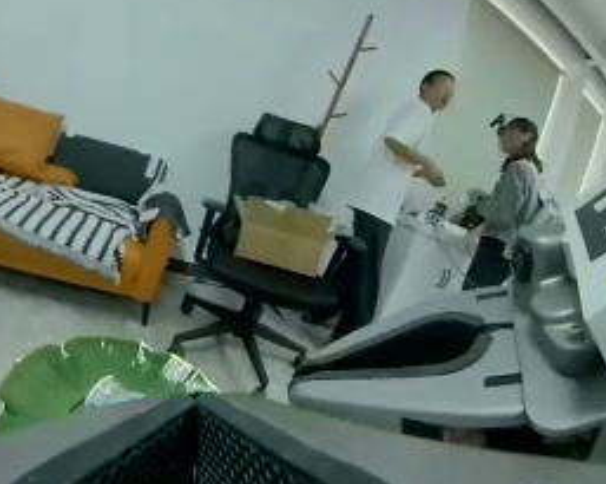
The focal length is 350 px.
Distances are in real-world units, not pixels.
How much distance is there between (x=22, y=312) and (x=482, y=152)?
312.5cm

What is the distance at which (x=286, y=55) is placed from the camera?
1.848 m

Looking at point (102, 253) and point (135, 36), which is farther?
point (135, 36)

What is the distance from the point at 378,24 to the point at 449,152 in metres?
1.049

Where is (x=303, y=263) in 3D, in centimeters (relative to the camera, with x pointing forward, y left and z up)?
(147.5, -0.2, -8.6)

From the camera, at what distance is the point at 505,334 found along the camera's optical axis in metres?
0.152

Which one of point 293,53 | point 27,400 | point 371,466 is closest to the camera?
point 371,466

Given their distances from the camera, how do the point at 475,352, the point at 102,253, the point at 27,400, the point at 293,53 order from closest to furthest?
the point at 475,352, the point at 27,400, the point at 102,253, the point at 293,53

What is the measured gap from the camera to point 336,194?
222.2 centimetres

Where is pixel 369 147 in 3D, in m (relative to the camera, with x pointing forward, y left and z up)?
(2.210, -0.415, 0.568)

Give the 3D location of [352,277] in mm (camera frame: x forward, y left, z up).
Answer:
(2064, -278, -197)

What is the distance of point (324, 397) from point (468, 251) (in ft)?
7.585

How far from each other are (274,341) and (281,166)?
861 mm

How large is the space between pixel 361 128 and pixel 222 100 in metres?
0.859

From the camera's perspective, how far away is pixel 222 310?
5.299ft

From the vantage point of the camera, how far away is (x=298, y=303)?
1.299m

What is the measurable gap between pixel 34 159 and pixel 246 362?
1344 mm

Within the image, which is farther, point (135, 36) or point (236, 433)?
point (135, 36)

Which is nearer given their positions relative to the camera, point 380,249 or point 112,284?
point 112,284

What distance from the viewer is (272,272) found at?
4.602 ft

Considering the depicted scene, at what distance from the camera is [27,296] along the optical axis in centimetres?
119.9

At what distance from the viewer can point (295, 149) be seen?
1855 mm

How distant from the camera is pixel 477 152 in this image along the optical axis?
273.0 centimetres
